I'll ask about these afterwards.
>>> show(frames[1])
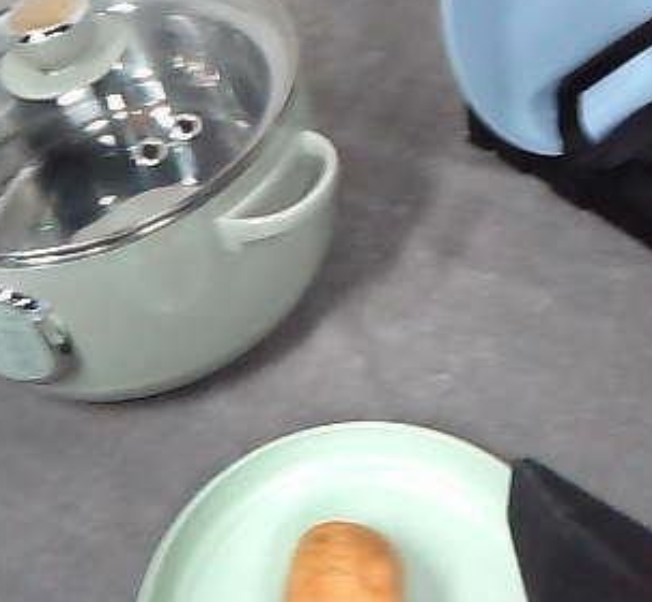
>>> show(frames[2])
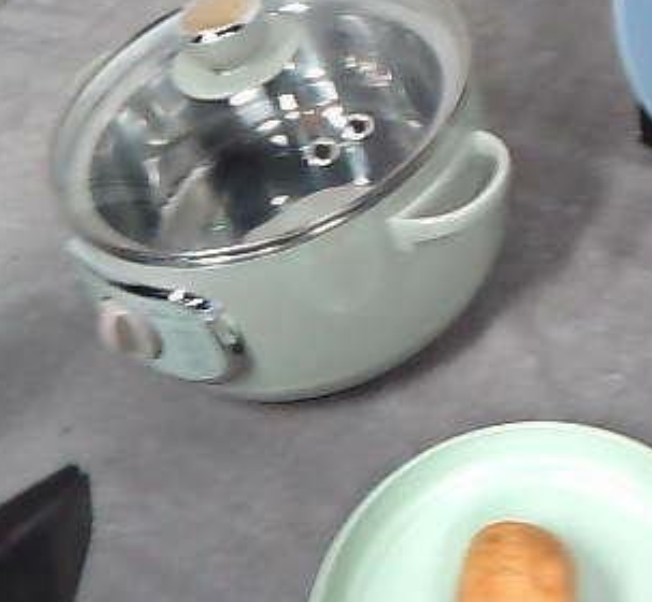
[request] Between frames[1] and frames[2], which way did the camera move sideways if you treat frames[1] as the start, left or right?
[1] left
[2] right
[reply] [1] left
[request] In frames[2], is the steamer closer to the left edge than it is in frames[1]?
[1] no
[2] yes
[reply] [1] no
